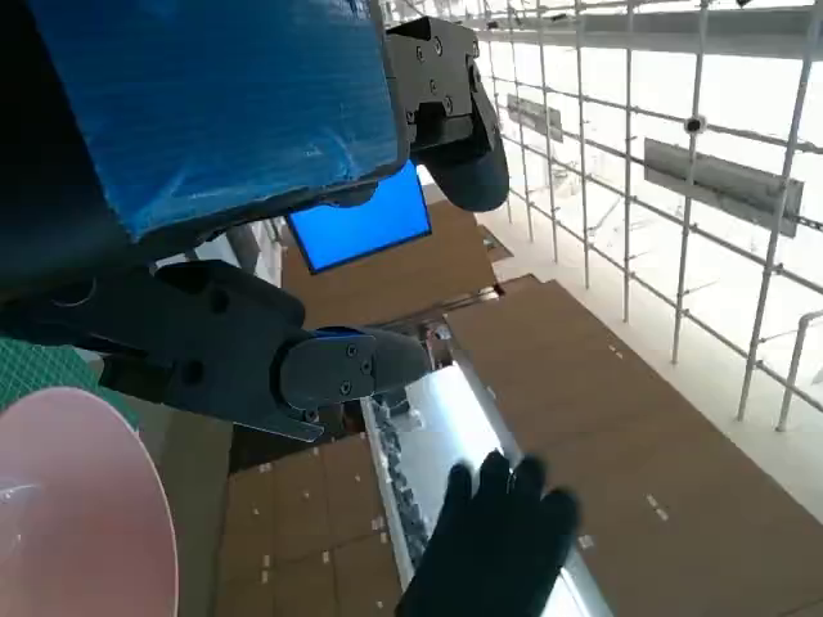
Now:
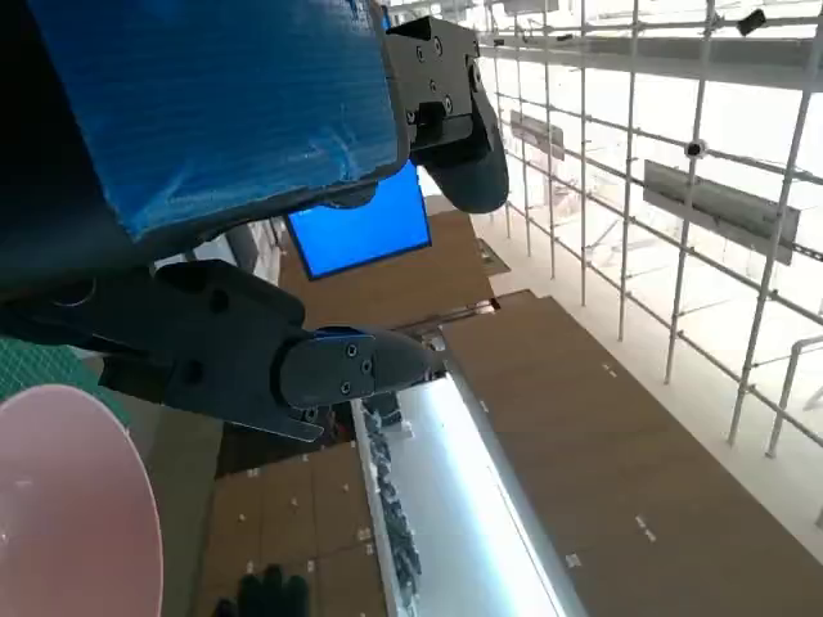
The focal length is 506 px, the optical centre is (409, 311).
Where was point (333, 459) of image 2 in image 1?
[343, 451]
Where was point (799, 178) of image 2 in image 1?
[801, 149]
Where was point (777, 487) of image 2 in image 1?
[788, 461]
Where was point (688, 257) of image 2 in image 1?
[691, 235]
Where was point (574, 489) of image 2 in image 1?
[584, 471]
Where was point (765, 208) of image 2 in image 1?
[768, 182]
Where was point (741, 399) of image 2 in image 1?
[749, 375]
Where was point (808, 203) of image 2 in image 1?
[811, 175]
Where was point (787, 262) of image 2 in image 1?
[791, 235]
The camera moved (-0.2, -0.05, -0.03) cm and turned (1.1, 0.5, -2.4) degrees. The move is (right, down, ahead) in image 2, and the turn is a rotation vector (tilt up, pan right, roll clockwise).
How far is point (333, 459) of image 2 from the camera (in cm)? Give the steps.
Match in image 1: (343, 451)
Lens distortion: small
Corrected for the turn = (343, 451) rotated by (-1.1, -0.5, 2.4) degrees = (332, 459)
Disparity in x = 332 − 333 = -1 px, too small to triangulate
Depth by eye ≈ 308.8 cm
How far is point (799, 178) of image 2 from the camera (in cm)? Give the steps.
Match in image 1: (801, 149)
Lens distortion: small
Corrected for the turn = (801, 149) rotated by (-1.1, -0.5, 2.4) degrees = (798, 177)
Disparity in x = 798 − 799 = -1 px, too small to triangulate
Depth by eye ≈ 277.8 cm
